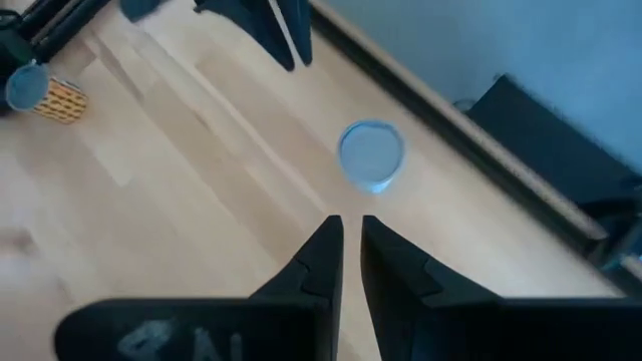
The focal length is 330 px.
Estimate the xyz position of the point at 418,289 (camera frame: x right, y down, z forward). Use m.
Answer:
(0.019, 0.021, 0.062)

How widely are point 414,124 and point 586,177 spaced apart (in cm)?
53.4

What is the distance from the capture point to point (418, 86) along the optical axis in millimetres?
385

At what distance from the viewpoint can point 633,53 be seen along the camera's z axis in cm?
117.2

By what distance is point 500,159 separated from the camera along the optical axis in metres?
0.36

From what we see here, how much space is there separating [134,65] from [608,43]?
155.6cm

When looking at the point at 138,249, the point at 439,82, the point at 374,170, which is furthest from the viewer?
the point at 439,82

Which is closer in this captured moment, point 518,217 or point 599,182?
point 518,217

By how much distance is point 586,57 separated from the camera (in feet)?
3.92

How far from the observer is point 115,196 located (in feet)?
1.46

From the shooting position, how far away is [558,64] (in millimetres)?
1204

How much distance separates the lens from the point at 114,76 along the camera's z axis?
0.48 metres

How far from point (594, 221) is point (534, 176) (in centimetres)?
7.5

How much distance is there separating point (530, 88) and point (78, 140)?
1387 mm

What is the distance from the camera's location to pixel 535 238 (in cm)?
35.1

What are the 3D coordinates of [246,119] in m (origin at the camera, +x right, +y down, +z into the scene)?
(-0.096, -0.079, 0.430)

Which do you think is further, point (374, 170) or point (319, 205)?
point (319, 205)

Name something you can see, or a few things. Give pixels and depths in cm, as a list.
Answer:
- can [371, 155]: 31.5 cm
